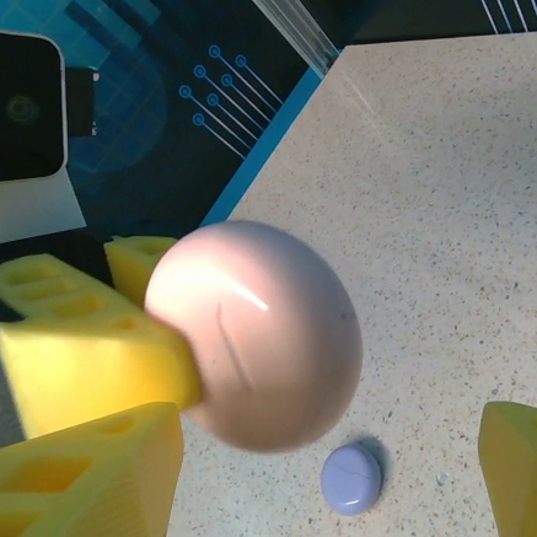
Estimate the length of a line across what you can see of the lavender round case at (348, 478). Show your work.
Actual span ≈ 4.8 cm
Opposite edges: (321, 478), (382, 478)
Apparent span = 382 - 321 = 61 px
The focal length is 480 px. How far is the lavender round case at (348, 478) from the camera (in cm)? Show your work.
Distance = focal length × actual span / apparent span = 480 × 4.8 / 61 = 37.8 cm
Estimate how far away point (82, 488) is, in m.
0.061
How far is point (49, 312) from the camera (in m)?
0.101
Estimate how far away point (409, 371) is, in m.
0.391
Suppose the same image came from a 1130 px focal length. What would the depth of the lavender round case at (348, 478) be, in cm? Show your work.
Distance = focal length × actual span / apparent span = 1130 × 4.8 / 61 = 88.9 cm
